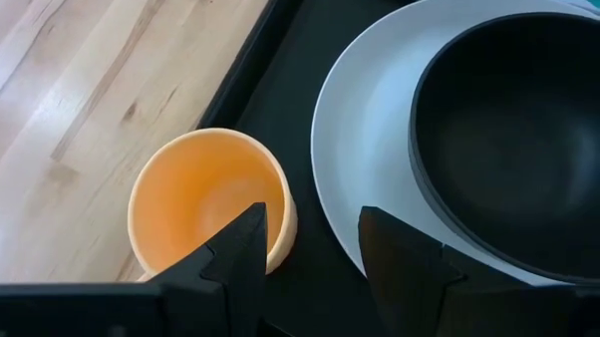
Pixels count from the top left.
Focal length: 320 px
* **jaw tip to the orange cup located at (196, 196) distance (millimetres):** 156
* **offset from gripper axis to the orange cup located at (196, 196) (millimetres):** left: 77, down: 54
